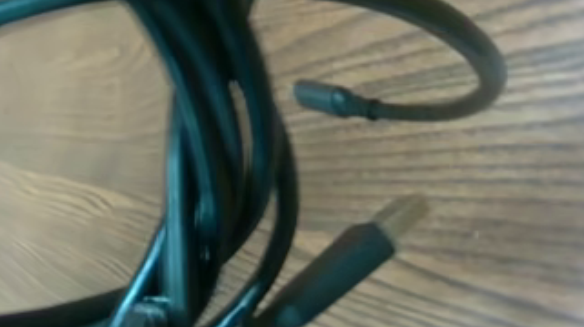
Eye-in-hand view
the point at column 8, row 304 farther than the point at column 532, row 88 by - 30.0 cm.
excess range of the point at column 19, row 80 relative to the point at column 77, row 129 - 12.6 cm.
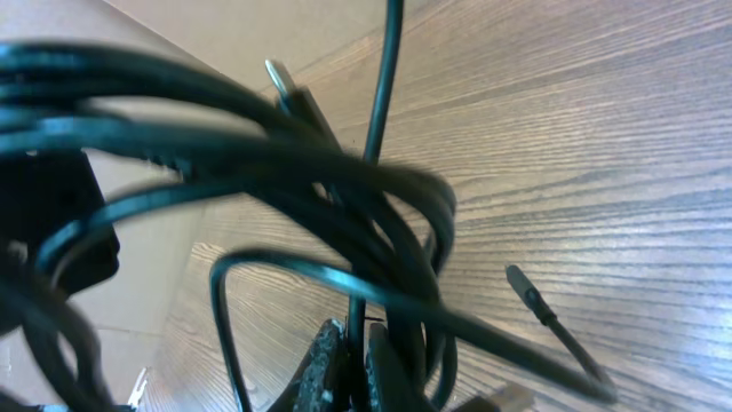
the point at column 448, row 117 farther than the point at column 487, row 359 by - 11.5 cm.
